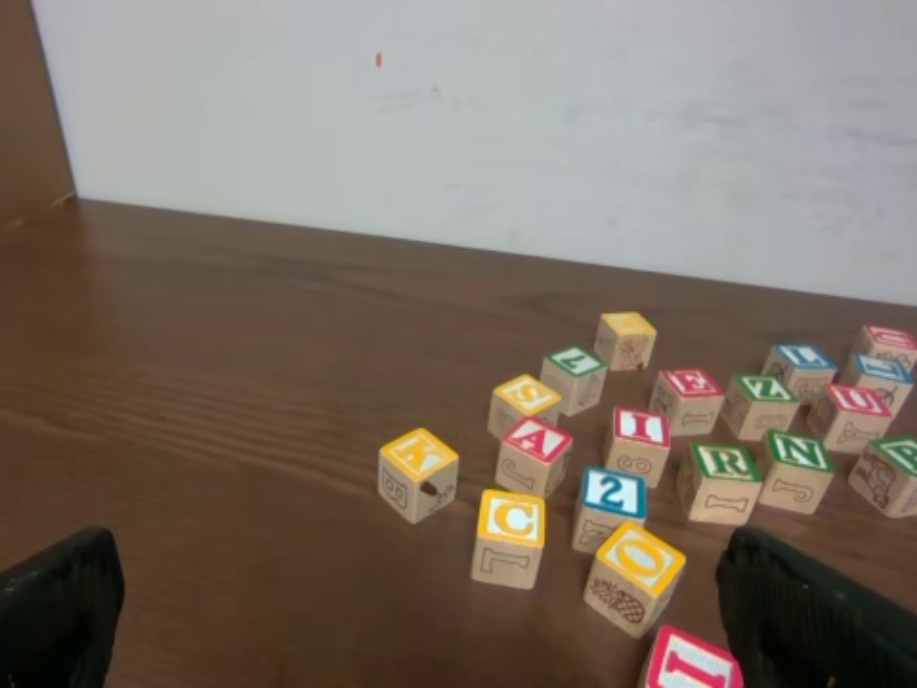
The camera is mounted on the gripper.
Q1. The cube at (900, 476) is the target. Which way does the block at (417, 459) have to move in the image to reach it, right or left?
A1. Right.

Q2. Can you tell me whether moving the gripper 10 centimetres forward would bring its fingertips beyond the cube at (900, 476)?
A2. No.

